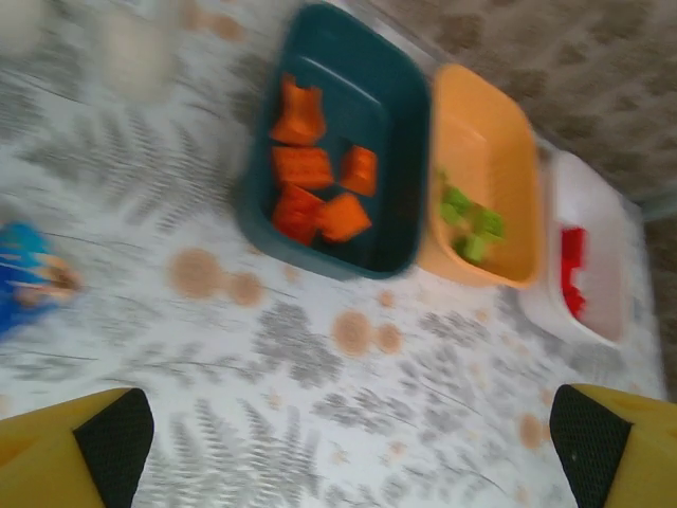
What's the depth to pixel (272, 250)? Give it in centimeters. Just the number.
32.8
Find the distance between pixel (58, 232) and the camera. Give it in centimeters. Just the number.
27.3
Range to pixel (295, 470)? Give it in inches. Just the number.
12.5
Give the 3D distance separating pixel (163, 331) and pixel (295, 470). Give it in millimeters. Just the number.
147
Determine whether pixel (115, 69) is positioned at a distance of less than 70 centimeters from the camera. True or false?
True
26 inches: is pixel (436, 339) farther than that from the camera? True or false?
False
